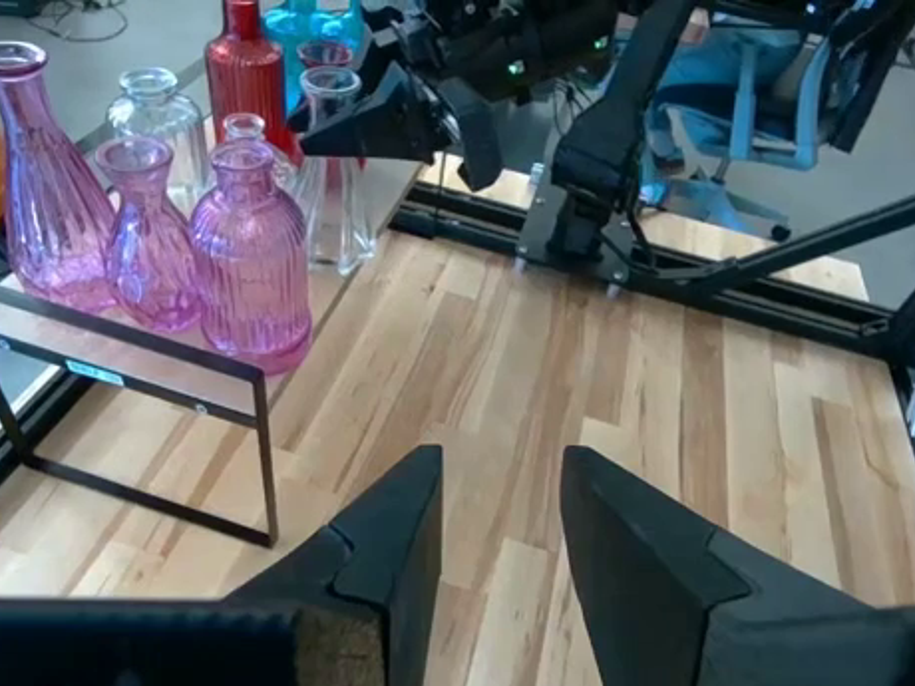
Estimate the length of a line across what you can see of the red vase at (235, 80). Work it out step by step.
Physical span ~ 5.5 cm
Edge pixels: (210, 84), (283, 74)
Span in pixels = sqrt((283 - 210)**2 + (84 - 74)**2) = 74 px
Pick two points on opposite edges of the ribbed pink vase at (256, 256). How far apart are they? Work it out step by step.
Physical span ~ 5.7 cm
Edge pixels: (197, 260), (306, 253)
Span in pixels = sqrt((306 - 197)**2 + (260 - 253)**2) = 109 px
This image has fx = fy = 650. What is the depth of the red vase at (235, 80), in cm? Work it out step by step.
Distance from the camera = focal length * physical span / span in pixels = 650 * 5.5 / 74 = 48.3 cm
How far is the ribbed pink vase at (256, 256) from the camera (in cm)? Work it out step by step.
Distance from the camera = focal length * physical span / span in pixels = 650 * 5.7 / 109 = 34.0 cm
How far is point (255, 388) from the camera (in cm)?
34.6
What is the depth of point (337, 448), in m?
0.531
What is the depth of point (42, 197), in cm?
35.2
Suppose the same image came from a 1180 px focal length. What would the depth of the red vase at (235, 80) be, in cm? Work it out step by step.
Distance from the camera = focal length * physical span / span in pixels = 1180 * 5.5 / 74 = 87.7 cm
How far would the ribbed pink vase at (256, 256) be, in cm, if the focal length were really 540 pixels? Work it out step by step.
Distance from the camera = focal length * physical span / span in pixels = 540 * 5.7 / 109 = 28.2 cm
